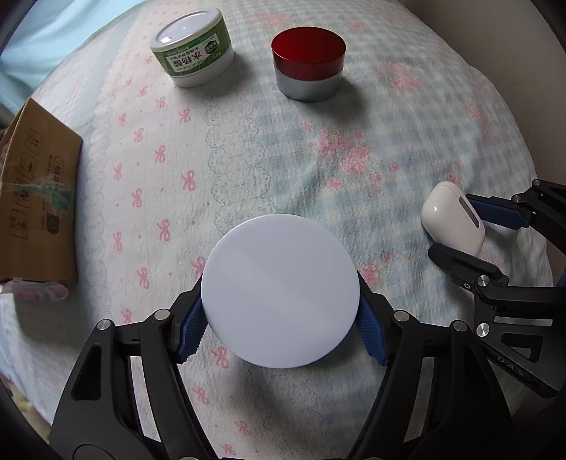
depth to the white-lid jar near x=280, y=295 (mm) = 73
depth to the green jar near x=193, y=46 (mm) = 113
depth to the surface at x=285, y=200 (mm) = 121
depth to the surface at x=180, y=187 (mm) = 126
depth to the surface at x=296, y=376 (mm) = 96
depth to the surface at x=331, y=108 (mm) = 136
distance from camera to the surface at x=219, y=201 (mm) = 123
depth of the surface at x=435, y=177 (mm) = 121
